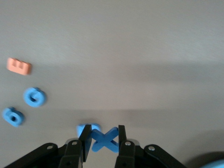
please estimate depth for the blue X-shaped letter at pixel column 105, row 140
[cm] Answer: About 15.4 cm.
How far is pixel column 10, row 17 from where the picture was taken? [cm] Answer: 21.3 cm, roughly.
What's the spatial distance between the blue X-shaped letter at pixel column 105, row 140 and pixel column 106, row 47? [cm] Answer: That's roughly 13.6 cm.
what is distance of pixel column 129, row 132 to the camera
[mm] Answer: 236 mm, roughly.
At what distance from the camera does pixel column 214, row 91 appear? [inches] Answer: I'd estimate 8.5 in.
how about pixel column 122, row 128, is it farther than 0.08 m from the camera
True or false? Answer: True
